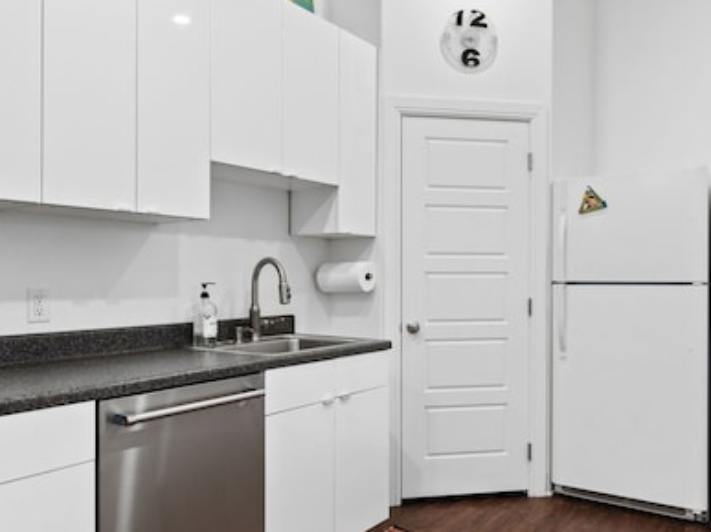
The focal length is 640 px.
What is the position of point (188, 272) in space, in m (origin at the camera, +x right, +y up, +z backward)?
(-0.71, -0.03, -2.76)

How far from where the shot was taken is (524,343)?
11.3ft

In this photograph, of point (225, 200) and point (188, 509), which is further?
point (225, 200)

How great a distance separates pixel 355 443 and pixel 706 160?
282cm

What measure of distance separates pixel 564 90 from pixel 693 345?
1726 millimetres

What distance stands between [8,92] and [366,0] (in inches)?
83.1

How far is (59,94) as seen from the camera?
1.98 meters

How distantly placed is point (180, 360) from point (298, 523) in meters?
0.76

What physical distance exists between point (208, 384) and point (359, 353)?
0.80 metres

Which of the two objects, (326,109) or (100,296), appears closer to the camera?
(100,296)

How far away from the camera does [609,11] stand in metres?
4.24

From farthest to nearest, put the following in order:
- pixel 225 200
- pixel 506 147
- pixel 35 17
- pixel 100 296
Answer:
pixel 506 147 > pixel 225 200 > pixel 100 296 > pixel 35 17

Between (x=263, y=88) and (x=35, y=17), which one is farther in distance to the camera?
(x=263, y=88)

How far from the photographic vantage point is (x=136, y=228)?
8.38ft

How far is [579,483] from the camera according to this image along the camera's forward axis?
3.34m

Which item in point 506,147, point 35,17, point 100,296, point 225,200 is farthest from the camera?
point 506,147

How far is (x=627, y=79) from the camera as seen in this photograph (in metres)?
4.15

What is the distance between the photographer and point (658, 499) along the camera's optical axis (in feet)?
10.1

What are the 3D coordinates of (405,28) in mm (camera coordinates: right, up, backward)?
(267, 1253, -3398)

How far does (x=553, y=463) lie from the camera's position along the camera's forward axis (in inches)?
135

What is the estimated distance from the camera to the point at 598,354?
329 cm

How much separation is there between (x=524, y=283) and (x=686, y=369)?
907mm

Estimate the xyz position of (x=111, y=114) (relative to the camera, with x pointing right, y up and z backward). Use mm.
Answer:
(-782, 486, -2116)
